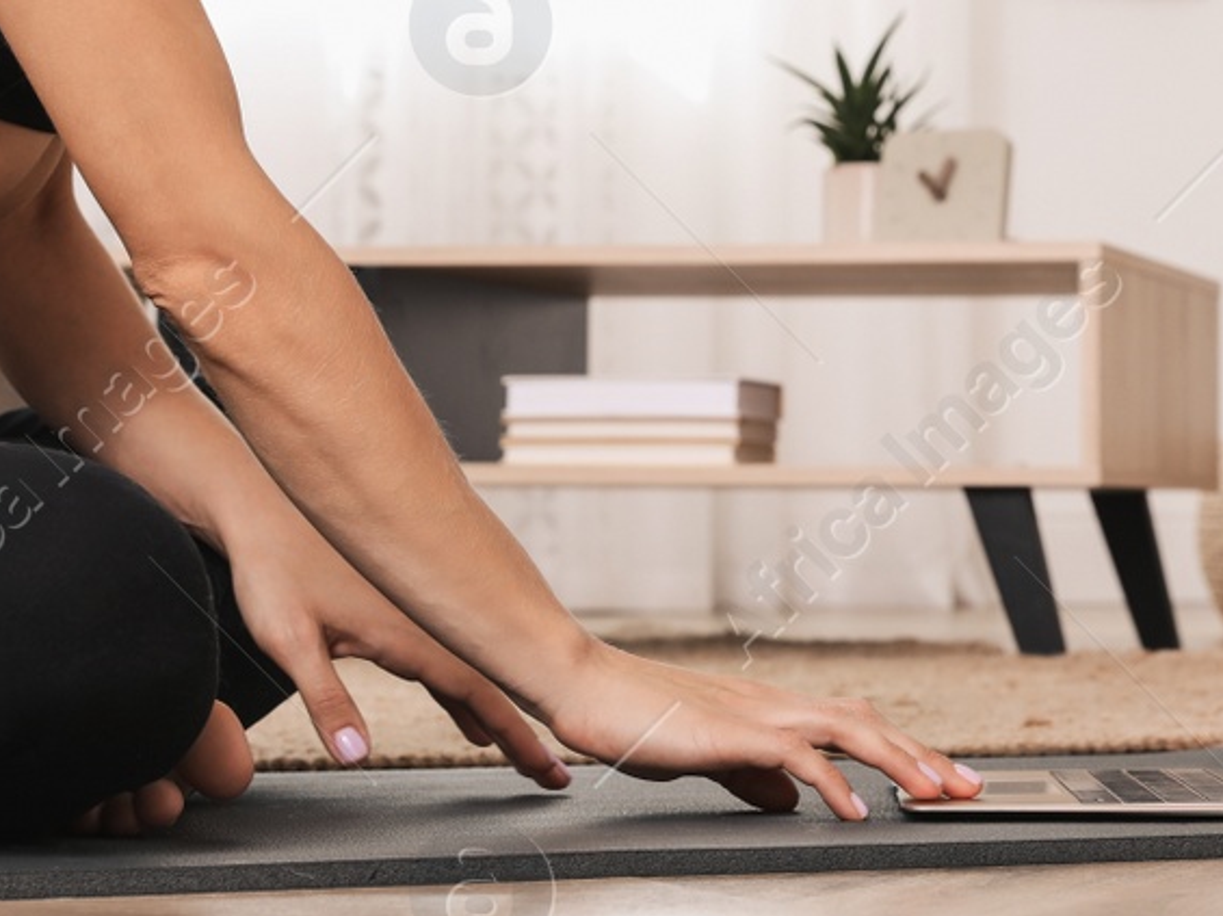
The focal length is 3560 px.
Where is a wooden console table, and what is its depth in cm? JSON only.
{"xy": [1111, 356], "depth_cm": 349.4}
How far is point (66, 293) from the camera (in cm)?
187.2
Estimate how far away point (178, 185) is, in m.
1.545
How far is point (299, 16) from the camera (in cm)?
493.5
